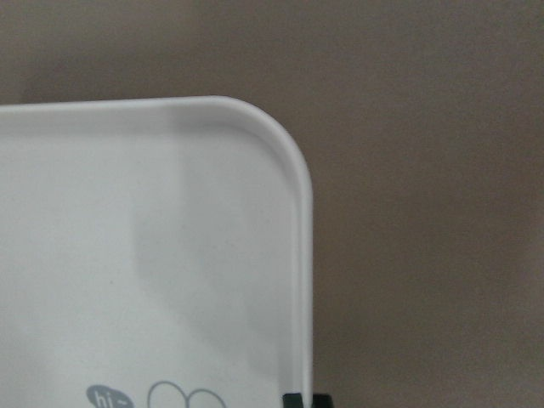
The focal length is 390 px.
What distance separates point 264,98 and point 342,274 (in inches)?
4.27

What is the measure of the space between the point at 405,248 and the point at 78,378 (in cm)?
20.2

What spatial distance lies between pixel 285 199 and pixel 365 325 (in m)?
0.086

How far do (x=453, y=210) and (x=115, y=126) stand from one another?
7.29 inches

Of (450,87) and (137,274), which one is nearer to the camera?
(450,87)

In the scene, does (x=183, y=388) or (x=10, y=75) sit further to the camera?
(x=10, y=75)

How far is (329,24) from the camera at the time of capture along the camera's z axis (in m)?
0.203

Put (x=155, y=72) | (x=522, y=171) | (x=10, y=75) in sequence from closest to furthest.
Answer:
(x=522, y=171) < (x=155, y=72) < (x=10, y=75)

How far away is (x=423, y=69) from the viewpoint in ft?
0.632

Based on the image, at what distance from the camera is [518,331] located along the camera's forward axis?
19.8cm

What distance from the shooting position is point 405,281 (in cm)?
21.2

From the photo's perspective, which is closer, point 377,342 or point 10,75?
point 377,342

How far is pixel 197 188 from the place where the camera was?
0.693ft

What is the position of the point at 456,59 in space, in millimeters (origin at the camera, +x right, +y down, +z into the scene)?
(87, -69, 187)

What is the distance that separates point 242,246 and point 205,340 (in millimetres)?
58

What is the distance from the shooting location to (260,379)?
21.7 centimetres

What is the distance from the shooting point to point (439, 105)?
193 millimetres

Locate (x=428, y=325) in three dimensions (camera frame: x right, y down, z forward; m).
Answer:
(0.084, 0.067, 0.212)

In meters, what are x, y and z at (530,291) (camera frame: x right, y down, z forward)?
(0.128, 0.044, 0.194)

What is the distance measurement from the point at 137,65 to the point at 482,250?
0.223 metres

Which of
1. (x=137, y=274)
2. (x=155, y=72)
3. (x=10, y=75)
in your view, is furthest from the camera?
(x=10, y=75)

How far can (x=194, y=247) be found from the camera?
21.4 centimetres

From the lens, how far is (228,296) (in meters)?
0.214
